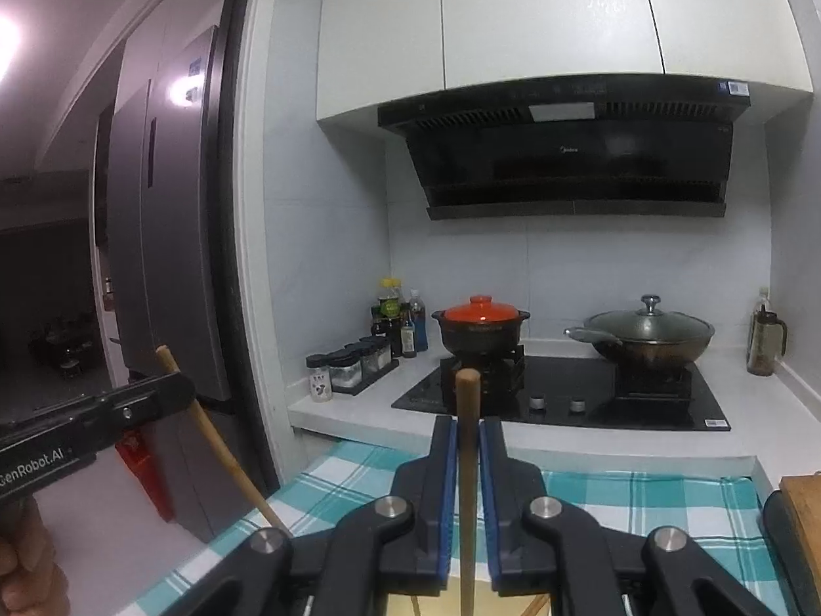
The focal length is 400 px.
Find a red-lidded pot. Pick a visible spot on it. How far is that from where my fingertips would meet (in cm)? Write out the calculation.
Where the fingertips would meet: at (468, 431), depth ≈ 12.9 cm
Red-lidded pot: at (484, 326), depth ≈ 95.5 cm
Ahead = object depth - fingertip depth = 95.5 - 12.9 = 82.6 cm
Right of the fingertips ≈ 4.5 cm
Down from the fingertips ≈ -2.2 cm
Distance = √(ahead² + right² + down²) = √(82.6² + 4.5² + (-2.2)²) = 82.8 cm
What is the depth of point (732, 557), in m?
0.413
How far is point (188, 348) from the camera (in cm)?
95.2
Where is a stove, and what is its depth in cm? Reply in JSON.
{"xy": [601, 394], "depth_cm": 90.7}
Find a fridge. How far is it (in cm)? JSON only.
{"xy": [163, 130], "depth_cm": 85.3}
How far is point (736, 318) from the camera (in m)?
1.035
